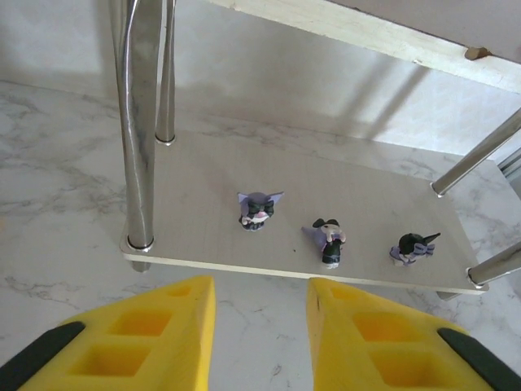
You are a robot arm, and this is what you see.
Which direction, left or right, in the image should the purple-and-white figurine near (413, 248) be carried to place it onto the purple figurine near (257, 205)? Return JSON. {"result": "left"}
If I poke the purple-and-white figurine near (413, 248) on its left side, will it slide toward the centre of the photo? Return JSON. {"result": "no"}
